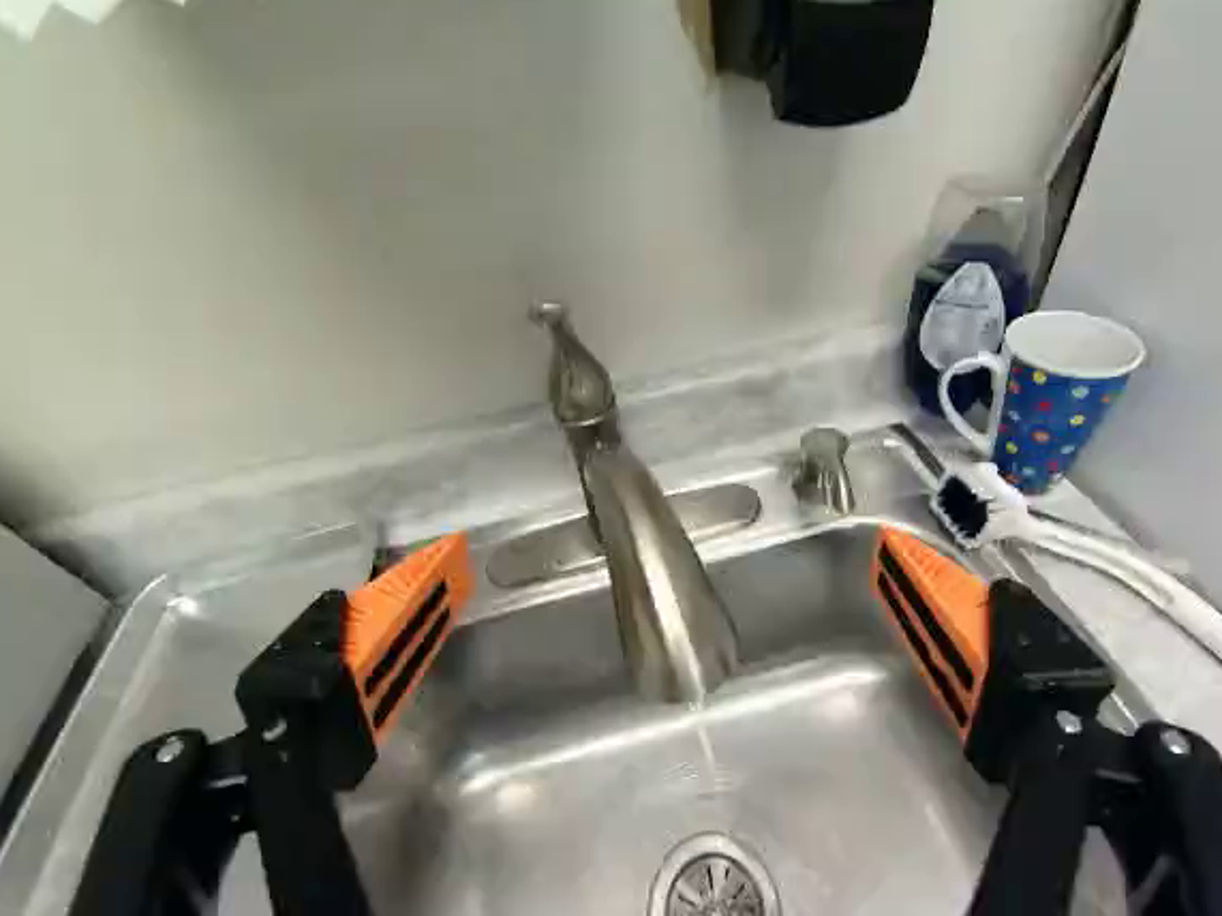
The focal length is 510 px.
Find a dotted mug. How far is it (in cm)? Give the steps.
Position in the image: (1062, 371)
Edges: (1004, 342), (1094, 428)
Size in pixels = sqrt((1094 - 1004)^2 + (428 - 342)^2) = 124 px
True size ≈ 9.4 cm
Distance = focal length * true size / size in pixels = 510 * 9.4 / 124 = 38.7 cm
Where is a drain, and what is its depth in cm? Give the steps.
Position in the image: (711, 874)
Edges: (658, 874), (765, 874)
Size in pixels = 765 - 658 = 107 px
True size ≈ 9.6 cm
Distance = focal length * true size / size in pixels = 510 * 9.6 / 107 = 45.8 cm
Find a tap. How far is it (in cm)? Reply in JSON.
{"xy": [677, 632], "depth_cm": 21.3}
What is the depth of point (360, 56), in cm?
31.1
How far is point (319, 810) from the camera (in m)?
0.089
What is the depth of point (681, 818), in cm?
48.7
